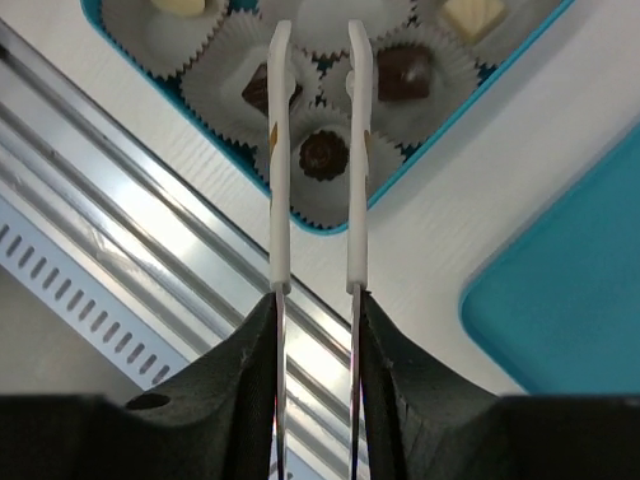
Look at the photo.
After a horizontal flip of the image, would the teal rectangular lid near (610, 296) sit on the right side of the white pleated paper cup near (163, 41)?
[1] no [2] yes
[1] no
Looking from the camera, where would a wedge on the teal rectangular lid near (610, 296) stop it from drifting sideways into the white pleated paper cup near (163, 41), left or right?
[1] left [2] right
[1] left
If the photo were a map with north at the top, would the white pleated paper cup near (163, 41) be south of the teal rectangular lid near (610, 296)?
[1] no [2] yes
[1] no
